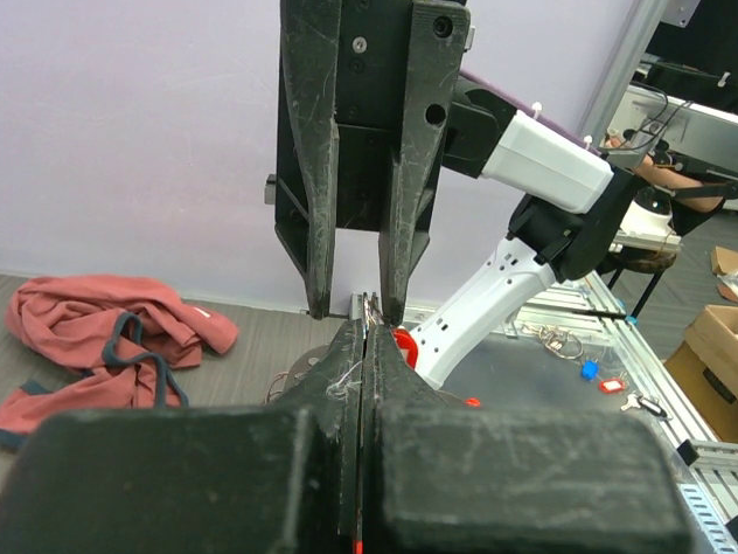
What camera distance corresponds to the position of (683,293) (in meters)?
2.771

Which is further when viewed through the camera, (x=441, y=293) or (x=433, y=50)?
(x=441, y=293)

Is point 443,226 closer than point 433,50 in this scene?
No

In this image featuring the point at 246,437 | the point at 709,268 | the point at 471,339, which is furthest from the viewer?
the point at 709,268

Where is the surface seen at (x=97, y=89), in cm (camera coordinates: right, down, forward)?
(-37.6, -26.0, 62.8)

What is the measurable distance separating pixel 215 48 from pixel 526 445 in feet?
2.257

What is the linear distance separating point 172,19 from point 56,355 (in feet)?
1.478

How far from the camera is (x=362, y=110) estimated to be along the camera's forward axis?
19.2 cm

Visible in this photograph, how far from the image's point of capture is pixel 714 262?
3130mm

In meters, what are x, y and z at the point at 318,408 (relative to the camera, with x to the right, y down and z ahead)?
(-0.009, 0.023, 0.080)

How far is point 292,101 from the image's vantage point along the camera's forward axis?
16.9 centimetres

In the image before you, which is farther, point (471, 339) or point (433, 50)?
point (471, 339)

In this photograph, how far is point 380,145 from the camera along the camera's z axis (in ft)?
0.659

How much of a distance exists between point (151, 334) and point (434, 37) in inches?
23.14

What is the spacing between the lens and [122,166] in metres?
0.692

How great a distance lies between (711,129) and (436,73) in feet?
2.949

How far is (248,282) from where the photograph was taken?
821 mm

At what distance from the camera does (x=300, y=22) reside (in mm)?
165

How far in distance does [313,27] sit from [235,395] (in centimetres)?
54.8

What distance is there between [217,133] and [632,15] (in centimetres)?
58.3

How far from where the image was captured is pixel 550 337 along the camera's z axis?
2.796 ft

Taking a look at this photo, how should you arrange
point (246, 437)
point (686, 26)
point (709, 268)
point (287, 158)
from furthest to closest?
point (709, 268), point (686, 26), point (287, 158), point (246, 437)

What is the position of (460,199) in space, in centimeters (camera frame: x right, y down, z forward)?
(14.9, -12.6, 74.4)
